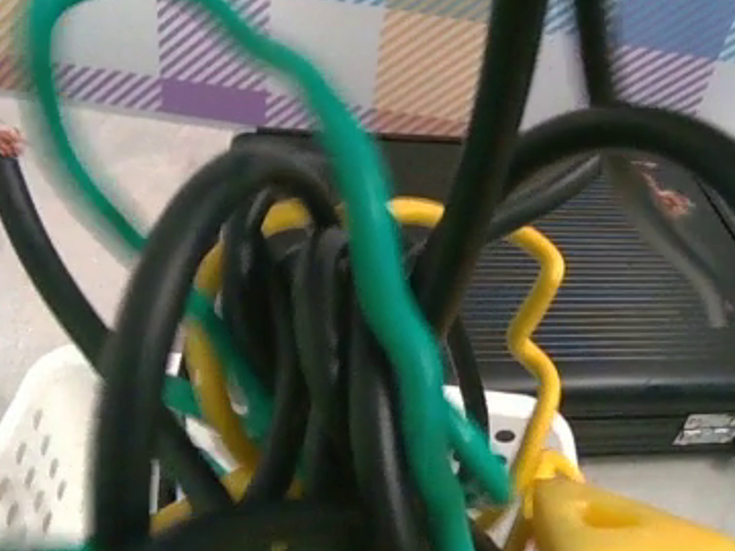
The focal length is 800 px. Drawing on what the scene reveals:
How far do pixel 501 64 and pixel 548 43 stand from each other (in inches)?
22.67

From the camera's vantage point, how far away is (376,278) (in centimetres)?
7.4

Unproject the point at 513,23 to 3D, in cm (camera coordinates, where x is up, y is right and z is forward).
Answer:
(2.0, 1.2, 6.1)

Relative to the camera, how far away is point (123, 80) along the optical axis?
2.178 ft

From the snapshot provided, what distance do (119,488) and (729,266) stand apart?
1.391 ft

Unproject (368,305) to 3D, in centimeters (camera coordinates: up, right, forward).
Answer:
(-0.3, 0.0, 7.4)

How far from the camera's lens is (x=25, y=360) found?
419mm

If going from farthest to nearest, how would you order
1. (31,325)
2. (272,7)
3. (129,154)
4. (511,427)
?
(272,7)
(129,154)
(31,325)
(511,427)

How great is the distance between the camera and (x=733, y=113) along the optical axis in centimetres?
62.7

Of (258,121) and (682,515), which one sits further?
(258,121)

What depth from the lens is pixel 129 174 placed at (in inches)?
21.18

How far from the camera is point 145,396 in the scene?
6.4 cm

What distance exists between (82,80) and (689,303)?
1.677 ft

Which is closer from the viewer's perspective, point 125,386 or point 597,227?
point 125,386

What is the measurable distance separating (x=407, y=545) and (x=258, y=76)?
0.614 m

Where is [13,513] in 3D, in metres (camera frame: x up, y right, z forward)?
(-0.086, -0.127, 0.302)

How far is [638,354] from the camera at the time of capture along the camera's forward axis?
1.225 ft

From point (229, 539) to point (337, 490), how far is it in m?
0.014

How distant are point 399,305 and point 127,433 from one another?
2.5cm

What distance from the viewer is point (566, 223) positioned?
43.9 cm

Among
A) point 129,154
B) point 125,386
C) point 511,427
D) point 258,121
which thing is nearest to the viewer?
point 125,386

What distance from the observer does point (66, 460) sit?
1.119 ft

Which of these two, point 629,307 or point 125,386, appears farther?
point 629,307
